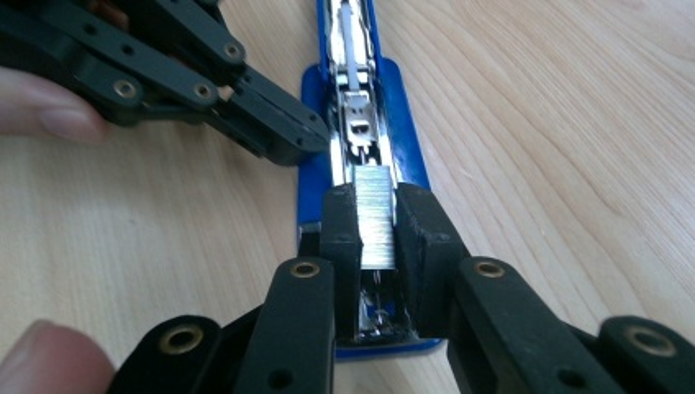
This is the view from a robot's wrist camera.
> please estimate depth for the stapler seen at (x=366, y=123)
It's roughly 13.6 centimetres from the lens.
> What depth would a depth sensor at the camera report for the surface at (x=687, y=268)?
Roughly 14.0 centimetres from the viewpoint.
> I want to know how far the surface at (x=315, y=45) is from the camera.
The depth is 19.5 centimetres.
> Is the surface at (x=231, y=365) set back farther from the camera than the surface at (x=376, y=373)?
no
> Guess how far the surface at (x=530, y=178) is from the lens.
The camera is 15.8 centimetres from the surface at (x=530, y=178).
> Give me the depth of the surface at (x=636, y=161).
I'd estimate 15.8 centimetres.
